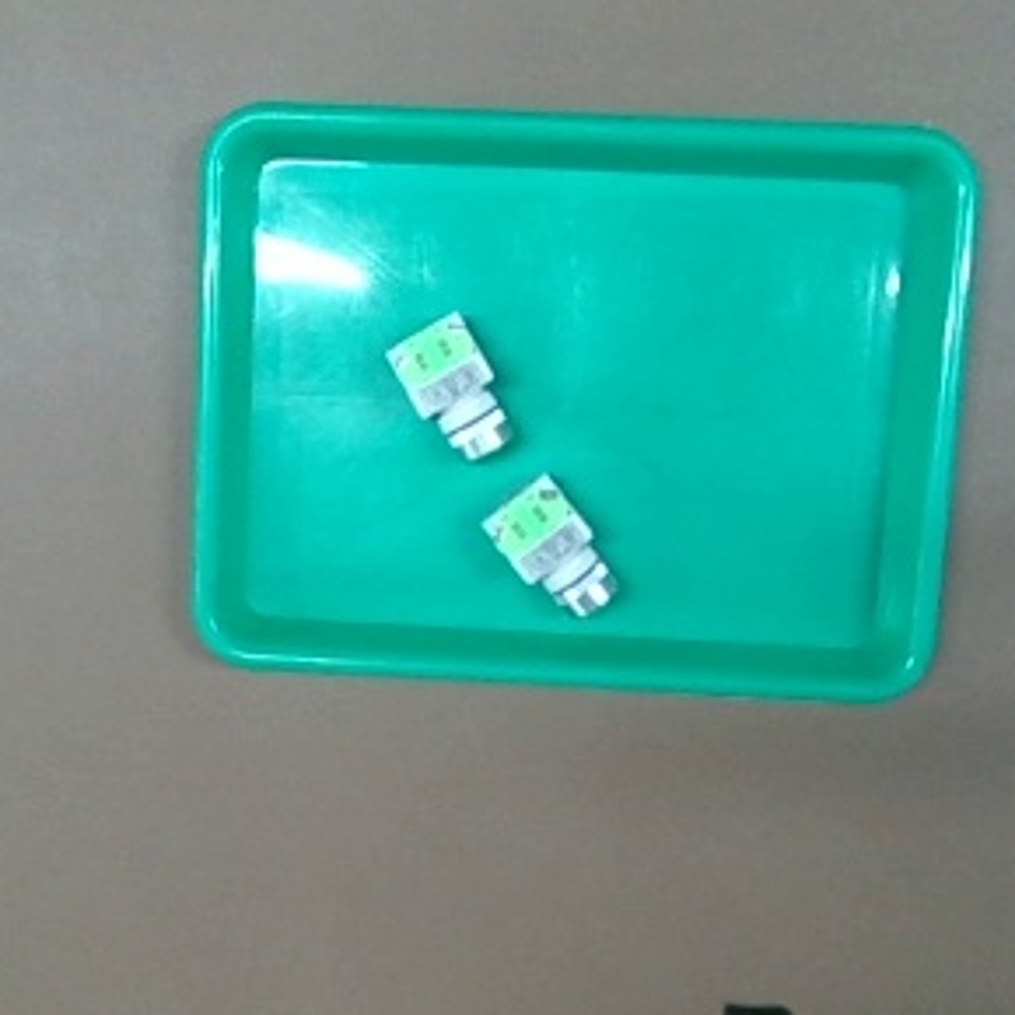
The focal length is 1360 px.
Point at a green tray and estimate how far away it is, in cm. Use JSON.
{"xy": [712, 309], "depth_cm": 61.6}
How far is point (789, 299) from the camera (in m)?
0.614
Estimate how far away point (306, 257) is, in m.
0.622
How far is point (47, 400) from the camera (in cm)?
63.9
